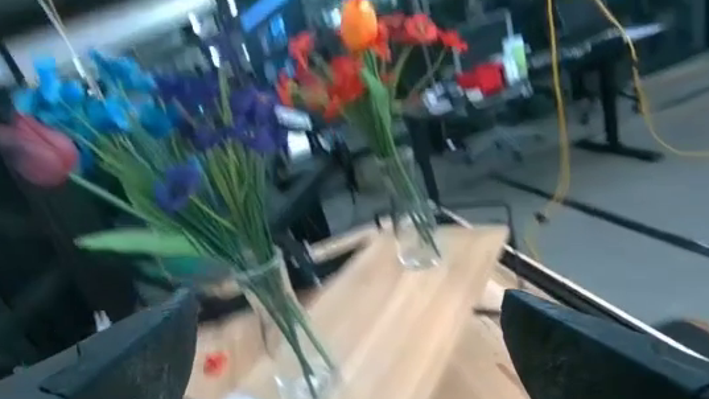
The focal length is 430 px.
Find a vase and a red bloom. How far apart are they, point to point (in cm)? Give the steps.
Vase: pixel (304, 369), depth ≈ 38.7 cm
Red bloom: pixel (40, 147), depth ≈ 26.1 cm
Difference in the image plane ≈ 23.8 cm
Depth difference = 38.7 − 26.1 = 12.6 cm
Straight-line distance = √(difference in the image plane² + depth difference²) = √(23.8² + 12.6²) = 26.9 cm
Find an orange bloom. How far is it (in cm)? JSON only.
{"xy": [359, 24], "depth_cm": 39.7}
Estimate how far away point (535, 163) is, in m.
3.291
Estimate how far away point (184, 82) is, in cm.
33.6
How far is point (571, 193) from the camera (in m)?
2.695
